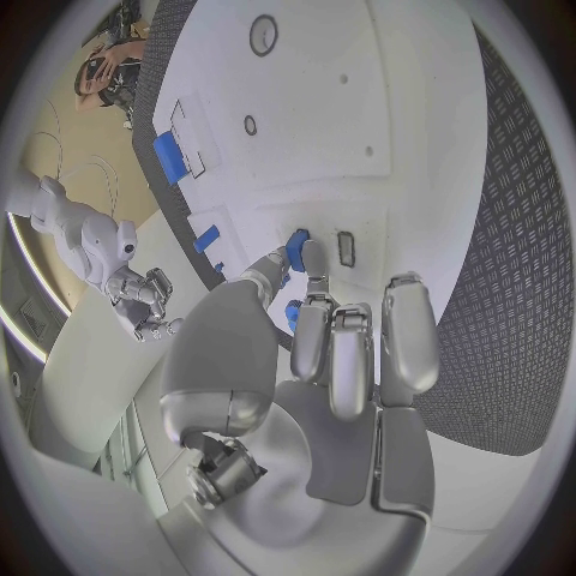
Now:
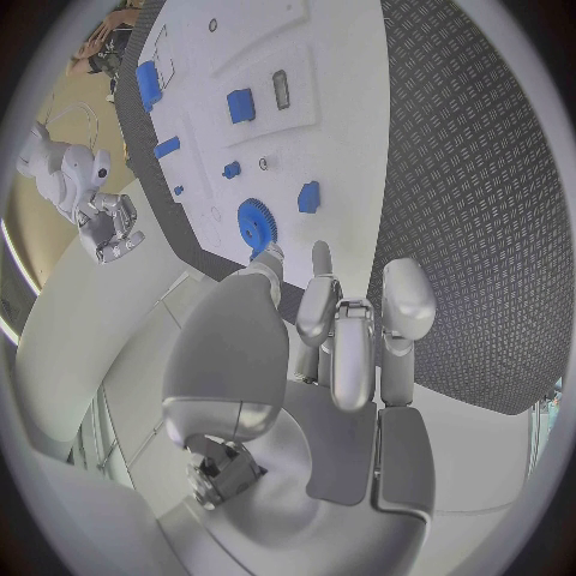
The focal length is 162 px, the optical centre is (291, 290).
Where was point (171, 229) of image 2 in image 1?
[204, 273]
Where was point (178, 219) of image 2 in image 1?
[213, 271]
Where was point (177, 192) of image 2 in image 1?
[218, 268]
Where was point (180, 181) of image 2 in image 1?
[221, 260]
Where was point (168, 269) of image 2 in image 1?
[197, 291]
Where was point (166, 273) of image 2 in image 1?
[195, 295]
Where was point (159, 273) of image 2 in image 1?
[188, 295]
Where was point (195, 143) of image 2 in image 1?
[235, 235]
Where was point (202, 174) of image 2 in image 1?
[245, 263]
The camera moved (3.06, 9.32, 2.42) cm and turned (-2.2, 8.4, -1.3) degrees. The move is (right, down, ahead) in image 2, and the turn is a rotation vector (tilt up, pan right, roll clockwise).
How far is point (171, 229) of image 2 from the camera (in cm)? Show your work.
In image 1: (204, 273)
Lens distortion: too large to triangulate
Estimated depth ~ 46.4 cm
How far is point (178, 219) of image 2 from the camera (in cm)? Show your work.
In image 1: (213, 271)
Lens distortion: too large to triangulate
Estimated depth ~ 36.9 cm
